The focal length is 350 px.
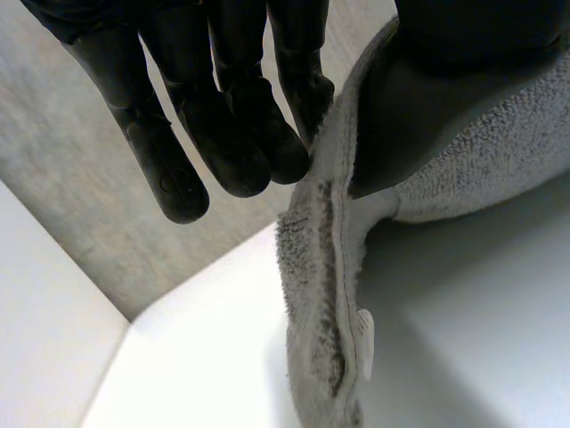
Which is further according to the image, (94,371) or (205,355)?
(94,371)

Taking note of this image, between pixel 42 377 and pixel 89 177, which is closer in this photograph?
pixel 42 377

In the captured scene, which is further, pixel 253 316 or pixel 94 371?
pixel 94 371

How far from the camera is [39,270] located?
18.96 inches

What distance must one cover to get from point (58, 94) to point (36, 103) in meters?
0.036

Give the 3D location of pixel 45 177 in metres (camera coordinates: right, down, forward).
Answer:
(-0.375, -0.061, 0.542)

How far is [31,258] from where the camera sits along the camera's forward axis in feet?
1.581

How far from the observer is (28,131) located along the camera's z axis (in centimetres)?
52.4

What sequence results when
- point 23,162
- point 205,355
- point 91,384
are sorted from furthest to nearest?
point 23,162
point 91,384
point 205,355

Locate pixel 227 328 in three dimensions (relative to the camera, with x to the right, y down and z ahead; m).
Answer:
(-0.065, 0.124, 0.387)

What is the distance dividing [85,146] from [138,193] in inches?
4.13

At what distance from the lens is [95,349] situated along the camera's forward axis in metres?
0.482

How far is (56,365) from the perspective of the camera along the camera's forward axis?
409mm

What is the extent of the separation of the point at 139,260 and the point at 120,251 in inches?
1.35

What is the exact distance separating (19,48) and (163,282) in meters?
0.409

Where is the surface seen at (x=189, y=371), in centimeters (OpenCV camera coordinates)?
(-9.9, 15.8, 35.6)

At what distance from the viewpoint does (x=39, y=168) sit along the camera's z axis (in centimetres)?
53.8

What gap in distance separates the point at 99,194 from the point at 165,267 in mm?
159

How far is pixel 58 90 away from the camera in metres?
0.518

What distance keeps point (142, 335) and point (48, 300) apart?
0.434 feet

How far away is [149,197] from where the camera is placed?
22.63 inches

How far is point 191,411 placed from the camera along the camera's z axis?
0.973 ft

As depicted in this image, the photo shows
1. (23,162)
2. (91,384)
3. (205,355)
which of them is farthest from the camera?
(23,162)
